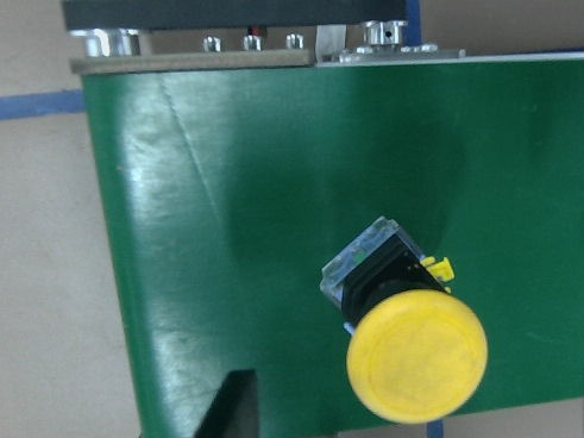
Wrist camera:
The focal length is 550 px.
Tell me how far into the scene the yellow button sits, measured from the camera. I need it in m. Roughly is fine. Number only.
0.16
